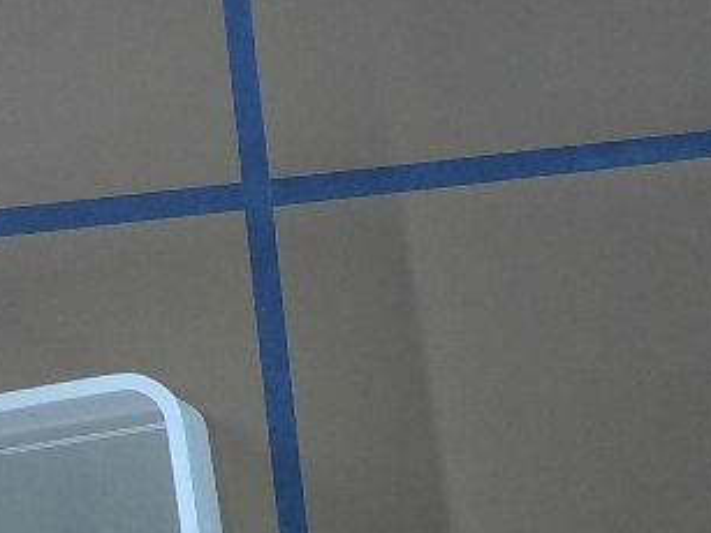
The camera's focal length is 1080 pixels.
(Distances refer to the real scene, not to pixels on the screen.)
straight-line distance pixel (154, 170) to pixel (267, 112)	1.8 inches.
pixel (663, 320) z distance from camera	15.0 inches.
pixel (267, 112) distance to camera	15.3 inches.
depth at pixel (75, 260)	15.1 inches.
